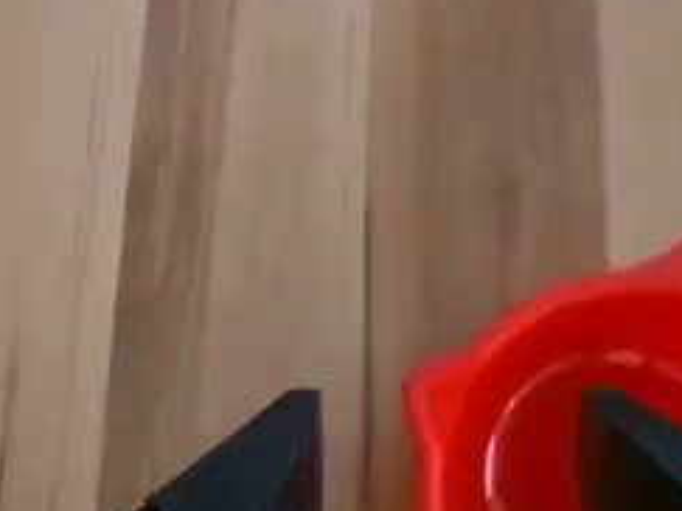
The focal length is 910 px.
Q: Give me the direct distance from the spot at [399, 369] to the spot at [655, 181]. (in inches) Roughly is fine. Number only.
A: 2
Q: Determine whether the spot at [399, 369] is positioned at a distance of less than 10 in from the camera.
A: yep
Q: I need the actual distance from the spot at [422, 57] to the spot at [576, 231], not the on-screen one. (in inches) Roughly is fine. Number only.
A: 2
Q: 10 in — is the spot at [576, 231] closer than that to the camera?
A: yep
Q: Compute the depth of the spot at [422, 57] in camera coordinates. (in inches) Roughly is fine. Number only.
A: 7
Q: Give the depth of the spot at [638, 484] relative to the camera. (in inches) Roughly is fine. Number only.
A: 3
